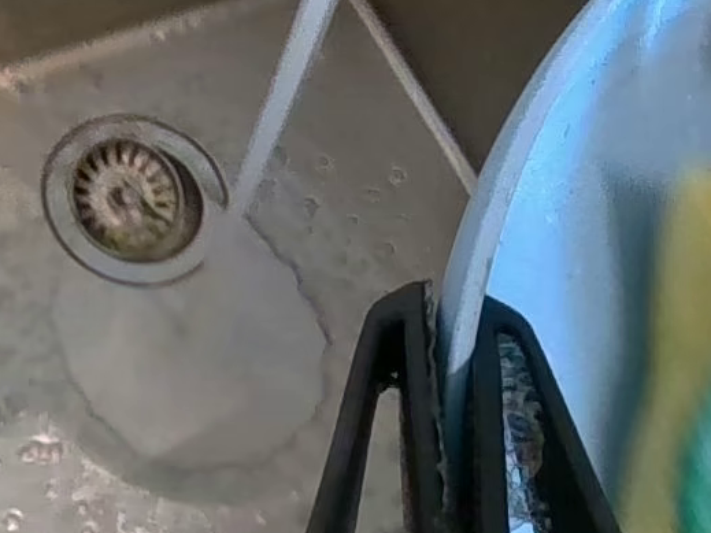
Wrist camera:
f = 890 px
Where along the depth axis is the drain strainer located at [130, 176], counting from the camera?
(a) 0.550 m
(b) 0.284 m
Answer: (a) 0.550 m
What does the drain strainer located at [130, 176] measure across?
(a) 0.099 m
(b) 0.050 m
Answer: (a) 0.099 m
